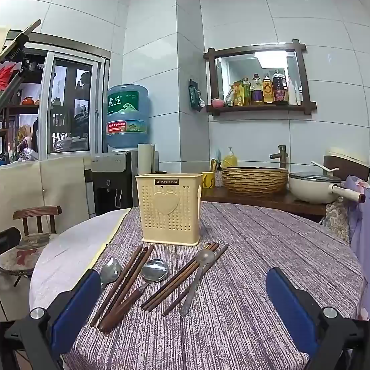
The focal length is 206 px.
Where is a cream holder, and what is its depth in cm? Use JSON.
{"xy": [170, 209], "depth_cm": 44.0}
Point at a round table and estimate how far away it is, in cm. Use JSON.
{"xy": [249, 345], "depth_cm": 17.8}
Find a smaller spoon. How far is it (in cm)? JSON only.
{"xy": [205, 256], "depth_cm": 39.0}
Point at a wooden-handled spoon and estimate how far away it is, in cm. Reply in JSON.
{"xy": [154, 271], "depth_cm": 31.5}
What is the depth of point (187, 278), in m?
0.324
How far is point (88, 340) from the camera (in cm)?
18.2
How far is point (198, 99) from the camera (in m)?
1.148
